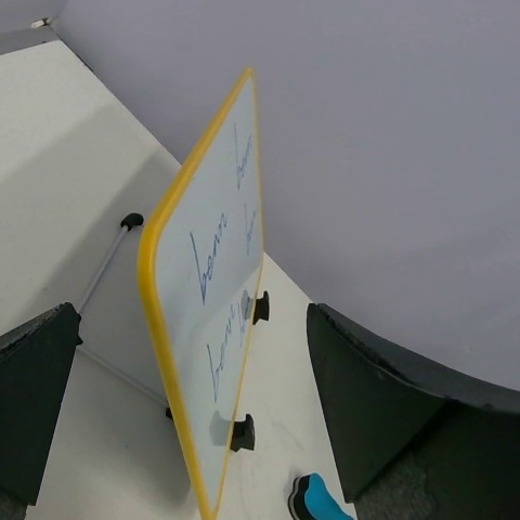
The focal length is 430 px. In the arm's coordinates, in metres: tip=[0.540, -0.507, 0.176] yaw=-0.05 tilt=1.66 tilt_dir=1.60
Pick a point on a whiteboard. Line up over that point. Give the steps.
Whiteboard: pixel (225, 270)
Where the gripper would land: (155, 339)
Error right in the picture ≈ 0.068 m
Error up in the picture ≈ 0.106 m
Picture right, in the arm's axes = (cos(yaw), sin(yaw)) = (cos(-0.05), sin(-0.05)) = (0.999, -0.050)
Picture up, in the arm's axes = (-sin(yaw), cos(yaw)) = (0.050, 0.999)
Move = error right × picture right + error up × picture up = 0.068 × (0.999, -0.050) + 0.106 × (0.050, 0.999) = (0.073, 0.102) m
Target = tip + move = (0.540, -0.507) + (0.073, 0.102) = (0.613, -0.405) m
Length of the move = √(0.073² + 0.102²) = 0.125 m
Lined up already (within 0.02 m)? 0.125 ≥ 0.02, so no
